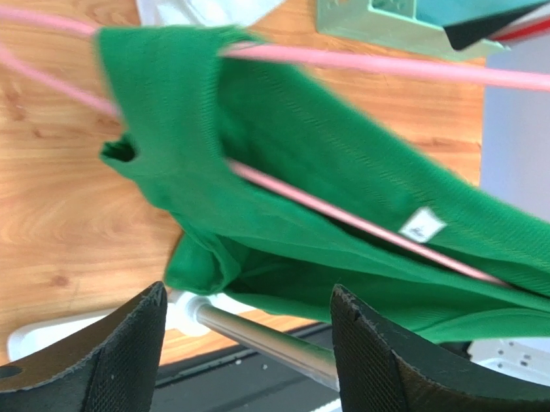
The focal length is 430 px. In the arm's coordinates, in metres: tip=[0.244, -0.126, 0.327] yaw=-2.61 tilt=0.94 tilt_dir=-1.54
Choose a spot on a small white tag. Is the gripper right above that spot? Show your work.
Small white tag: pixel (425, 224)
Going straight down, the gripper lands at: (71, 233)
Error right in the image: about 0.071 m
Error up in the image: about 0.023 m
Image right, in the arm's axes = (cos(yaw), sin(yaw)) = (cos(-2.61), sin(-2.61)) = (-0.862, -0.507)
Image up, in the arm's axes = (-sin(yaw), cos(yaw)) = (0.507, -0.862)
Move = error right * image right + error up * image up = 0.071 * (-0.862, -0.507) + 0.023 * (0.507, -0.862) = (-0.050, -0.056) m
Goal = tip + move = (0.244, -0.126) + (-0.050, -0.056) = (0.194, -0.182) m
Length of the move = sqrt((-0.050)^2 + (-0.056)^2) = 0.075 m
Lined up (within 0.02 m)? 0.075 >= 0.02, so no
